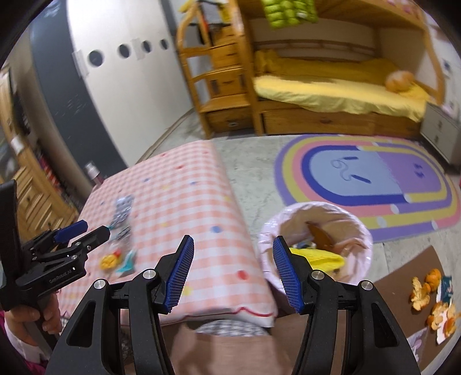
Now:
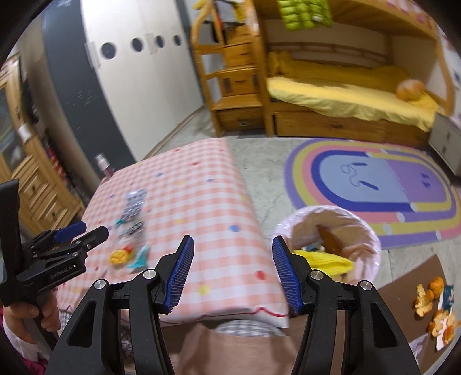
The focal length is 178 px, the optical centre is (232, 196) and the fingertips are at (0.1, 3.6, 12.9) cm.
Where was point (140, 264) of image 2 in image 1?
[127, 267]
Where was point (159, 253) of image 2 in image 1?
[146, 256]
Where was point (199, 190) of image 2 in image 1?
[183, 193]
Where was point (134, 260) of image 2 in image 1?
[122, 264]
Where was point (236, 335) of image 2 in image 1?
[215, 335]
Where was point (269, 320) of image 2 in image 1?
[252, 320]
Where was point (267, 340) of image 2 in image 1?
[247, 340]
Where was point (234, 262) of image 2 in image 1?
[215, 262]
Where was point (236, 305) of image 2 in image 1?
[217, 305]
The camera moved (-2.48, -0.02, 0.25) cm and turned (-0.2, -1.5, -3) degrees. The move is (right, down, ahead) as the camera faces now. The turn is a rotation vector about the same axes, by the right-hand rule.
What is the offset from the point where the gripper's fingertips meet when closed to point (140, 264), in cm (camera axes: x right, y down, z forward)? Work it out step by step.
In image 1: (127, 267)
Lens distortion: too large to triangulate
Depth ≈ 23.8 cm
Right of the camera ≈ -14.6 cm
Down from the camera ≈ 10.6 cm
Offset = (right, down, depth) − fingertips = (-14.6, 10.6, 23.8) − (0.1, 3.6, 12.9) = (-14.7, 7.0, 10.9) cm
Is that point where the fingertips would close? no
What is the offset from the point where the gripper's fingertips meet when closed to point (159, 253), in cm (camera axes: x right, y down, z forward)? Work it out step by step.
In image 1: (146, 256)
Lens distortion: too large to triangulate
Depth ≈ 25.8 cm
Right of the camera ≈ -11.7 cm
Down from the camera ≈ 9.1 cm
Offset = (right, down, depth) − fingertips = (-11.7, 9.1, 25.8) − (0.1, 3.6, 12.9) = (-11.8, 5.5, 12.9) cm
Is that point where the fingertips would close? no
